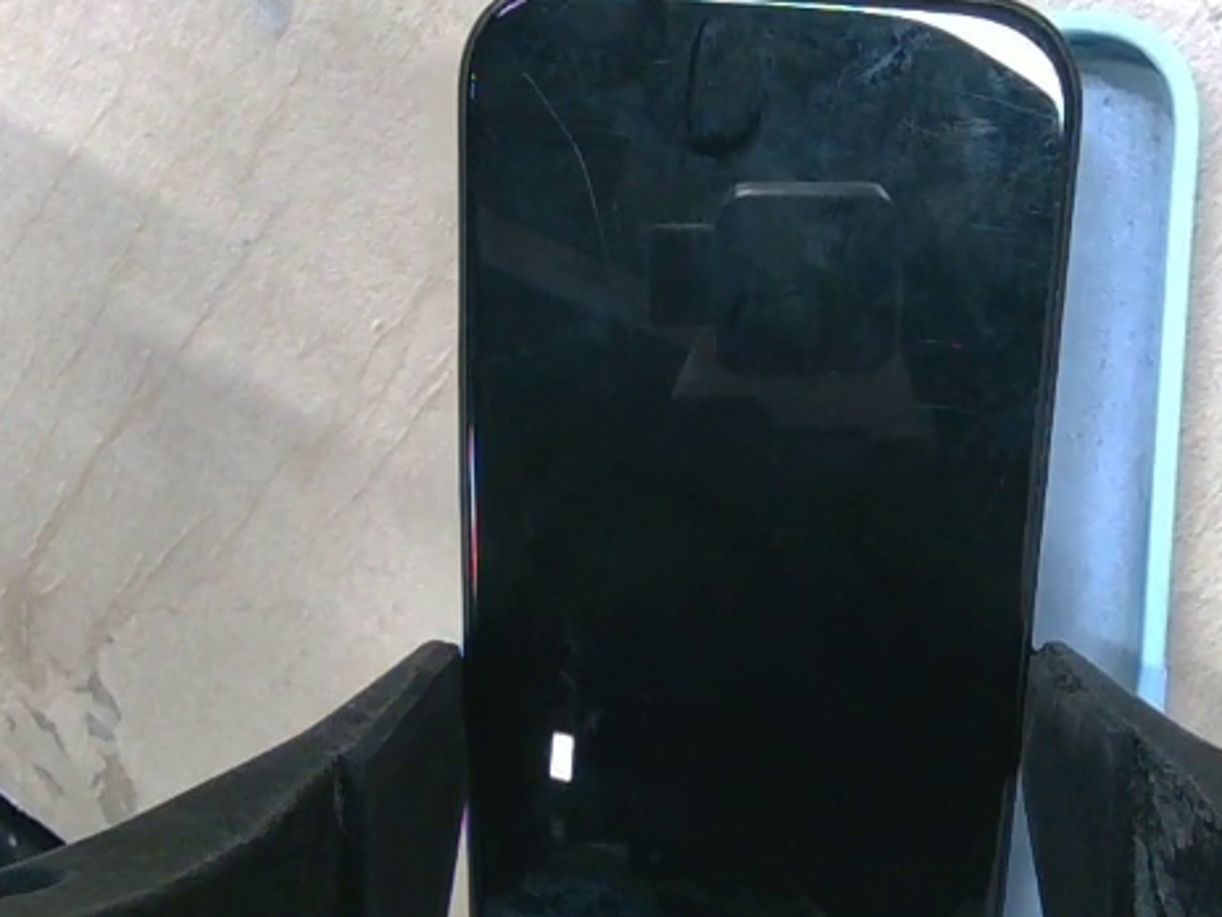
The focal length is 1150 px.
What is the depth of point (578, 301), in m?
0.13
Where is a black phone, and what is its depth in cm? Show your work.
Location: (767, 162)
Edge pixels: (467, 542), (1030, 566)
Size in pixels = sqrt((1030 - 467)**2 + (566 - 542)**2) = 564 px
True size ~ 6.8 cm
Depth = focal length * true size / size in pixels = 1150 * 6.8 / 564 = 13.9 cm
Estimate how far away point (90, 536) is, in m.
0.22
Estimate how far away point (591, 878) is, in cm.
14.7
